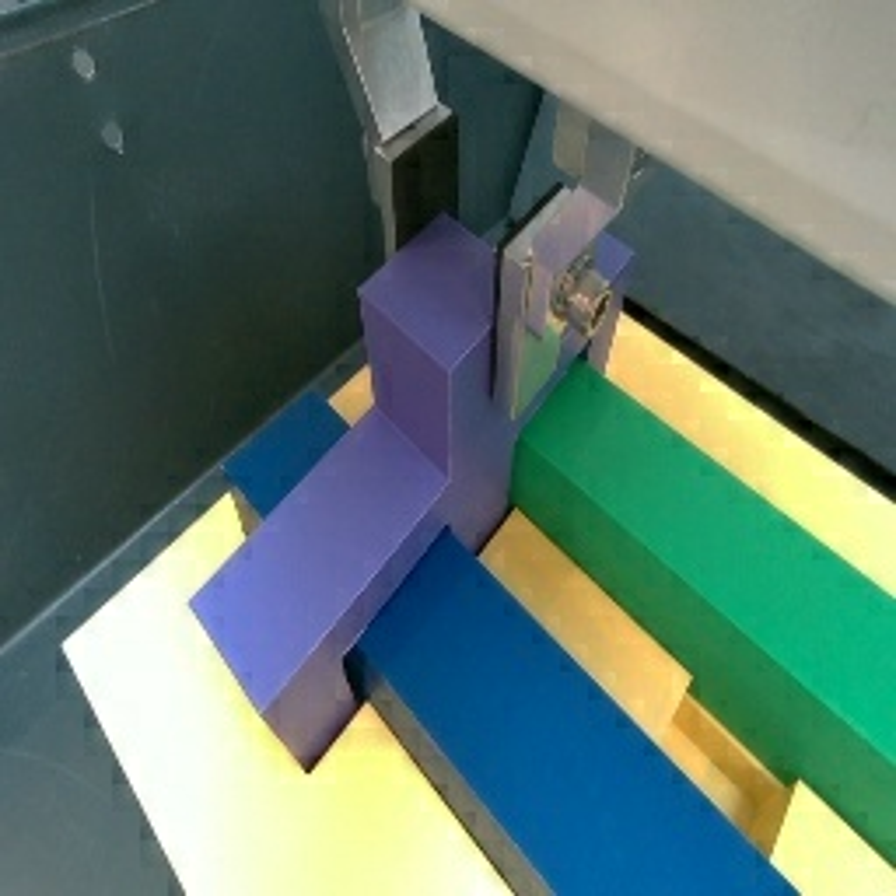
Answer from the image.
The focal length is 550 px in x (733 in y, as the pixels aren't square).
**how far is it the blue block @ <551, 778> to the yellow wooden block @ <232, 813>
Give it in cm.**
9 centimeters

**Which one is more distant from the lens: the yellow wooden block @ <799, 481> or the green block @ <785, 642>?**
the yellow wooden block

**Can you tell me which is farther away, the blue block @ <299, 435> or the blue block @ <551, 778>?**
the blue block @ <299, 435>

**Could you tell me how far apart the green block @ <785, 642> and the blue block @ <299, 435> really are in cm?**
15 centimeters

